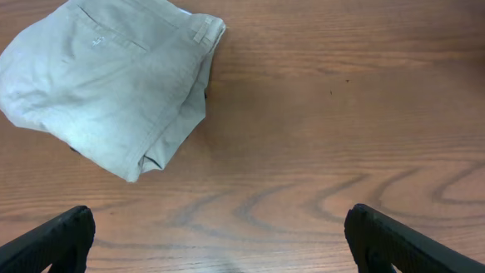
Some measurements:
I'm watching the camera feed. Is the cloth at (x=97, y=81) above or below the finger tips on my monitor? above
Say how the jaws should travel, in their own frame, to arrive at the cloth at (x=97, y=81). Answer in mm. left 156 mm, down 30 mm, forward 259 mm
